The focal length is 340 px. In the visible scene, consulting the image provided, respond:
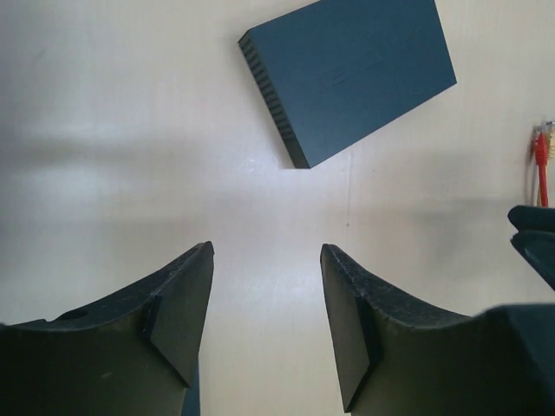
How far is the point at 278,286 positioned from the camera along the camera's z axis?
270 mm

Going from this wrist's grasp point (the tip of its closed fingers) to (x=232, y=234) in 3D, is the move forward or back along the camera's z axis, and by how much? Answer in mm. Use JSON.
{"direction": "forward", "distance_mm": 101}

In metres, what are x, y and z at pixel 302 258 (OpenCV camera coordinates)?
(0.018, 0.037, 0.276)

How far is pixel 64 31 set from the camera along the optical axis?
0.195 m

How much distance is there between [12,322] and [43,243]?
0.051 metres

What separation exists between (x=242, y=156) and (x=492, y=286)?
317 mm

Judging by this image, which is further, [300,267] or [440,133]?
[440,133]

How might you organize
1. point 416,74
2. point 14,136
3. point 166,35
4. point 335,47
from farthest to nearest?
1. point 416,74
2. point 335,47
3. point 166,35
4. point 14,136

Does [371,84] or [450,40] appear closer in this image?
[371,84]

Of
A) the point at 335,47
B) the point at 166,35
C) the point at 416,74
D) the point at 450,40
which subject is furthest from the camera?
the point at 450,40

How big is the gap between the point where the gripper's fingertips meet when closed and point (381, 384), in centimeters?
8.8

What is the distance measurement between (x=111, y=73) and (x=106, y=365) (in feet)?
0.651

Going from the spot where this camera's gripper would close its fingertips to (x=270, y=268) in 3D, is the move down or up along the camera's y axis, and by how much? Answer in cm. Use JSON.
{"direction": "down", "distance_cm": 2.7}

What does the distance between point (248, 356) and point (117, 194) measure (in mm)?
157

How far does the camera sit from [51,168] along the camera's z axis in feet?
0.658

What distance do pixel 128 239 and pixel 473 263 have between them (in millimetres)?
336

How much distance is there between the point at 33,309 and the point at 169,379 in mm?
164

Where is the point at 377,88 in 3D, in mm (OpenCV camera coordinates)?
(74, -94, 255)

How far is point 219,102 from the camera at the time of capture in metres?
0.235

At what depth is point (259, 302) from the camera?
10.44 inches

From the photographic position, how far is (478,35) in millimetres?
321

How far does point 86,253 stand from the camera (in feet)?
0.700

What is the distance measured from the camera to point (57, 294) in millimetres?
210

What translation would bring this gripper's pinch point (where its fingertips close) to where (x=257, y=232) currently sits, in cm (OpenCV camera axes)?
(-1.1, -0.1, 10.8)

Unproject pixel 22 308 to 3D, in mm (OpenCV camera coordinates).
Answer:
(-156, 58, 203)

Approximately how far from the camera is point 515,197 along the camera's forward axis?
37.1 centimetres
